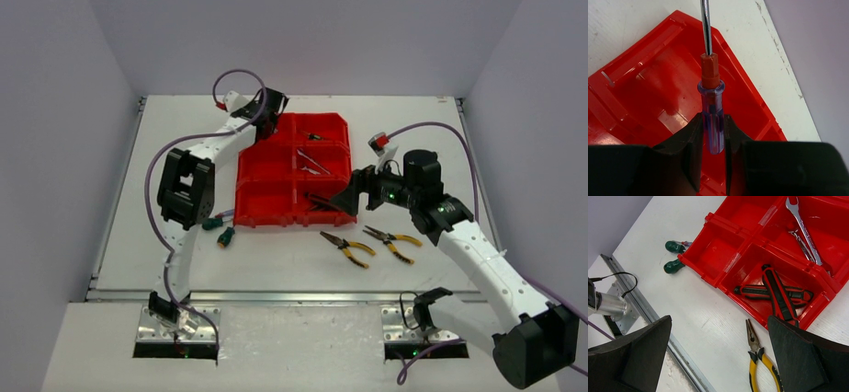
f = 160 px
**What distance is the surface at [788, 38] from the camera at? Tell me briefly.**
Depth: 30.6 cm.

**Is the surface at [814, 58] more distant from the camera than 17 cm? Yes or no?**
Yes.

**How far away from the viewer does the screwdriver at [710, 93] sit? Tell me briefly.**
Maybe 12.0 cm.

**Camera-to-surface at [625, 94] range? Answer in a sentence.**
I'd estimate 18.5 cm.

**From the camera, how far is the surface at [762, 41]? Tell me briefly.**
29.1 cm.

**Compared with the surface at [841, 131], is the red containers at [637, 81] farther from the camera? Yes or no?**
No.

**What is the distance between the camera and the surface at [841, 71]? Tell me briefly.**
Depth: 28.5 cm.

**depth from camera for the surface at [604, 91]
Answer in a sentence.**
That's 13.6 cm.

